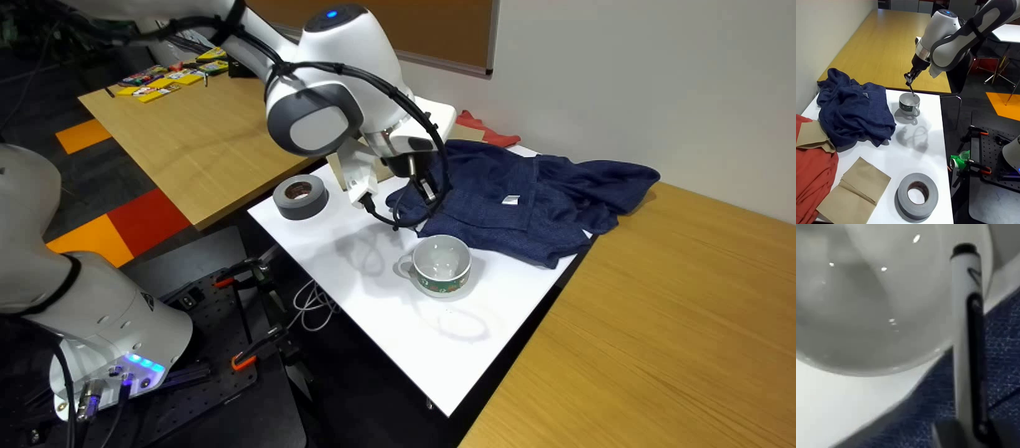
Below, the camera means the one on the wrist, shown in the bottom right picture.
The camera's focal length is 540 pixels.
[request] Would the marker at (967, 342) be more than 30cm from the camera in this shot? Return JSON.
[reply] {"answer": false}
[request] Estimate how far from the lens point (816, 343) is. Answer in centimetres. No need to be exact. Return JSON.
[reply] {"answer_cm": 31}
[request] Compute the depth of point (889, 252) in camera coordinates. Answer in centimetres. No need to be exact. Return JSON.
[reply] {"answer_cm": 34}
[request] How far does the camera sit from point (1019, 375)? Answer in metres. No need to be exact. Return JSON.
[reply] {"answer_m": 0.38}
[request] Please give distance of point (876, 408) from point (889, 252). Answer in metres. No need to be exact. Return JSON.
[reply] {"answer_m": 0.14}
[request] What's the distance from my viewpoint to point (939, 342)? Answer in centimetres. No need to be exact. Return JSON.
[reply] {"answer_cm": 30}
